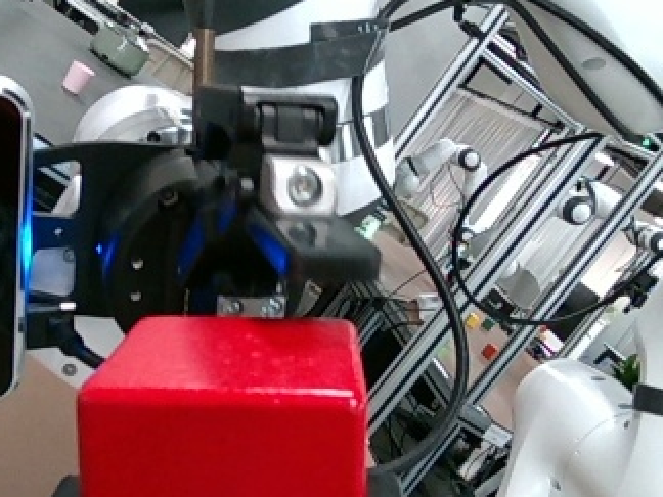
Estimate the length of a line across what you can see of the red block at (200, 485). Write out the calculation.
Actual span ≈ 4.9 cm
Edges: (82, 485), (365, 485)
Span in the image = 365 - 82 = 283 px
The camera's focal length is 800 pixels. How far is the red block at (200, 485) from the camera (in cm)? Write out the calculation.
Depth = focal length × actual span / span in the image = 800 × 4.9 / 283 = 13.9 cm
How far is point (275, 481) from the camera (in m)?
0.135
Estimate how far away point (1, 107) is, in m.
0.241
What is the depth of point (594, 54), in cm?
47.0
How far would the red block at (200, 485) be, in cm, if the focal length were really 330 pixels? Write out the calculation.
Depth = focal length × actual span / span in the image = 330 × 4.9 / 283 = 5.7 cm
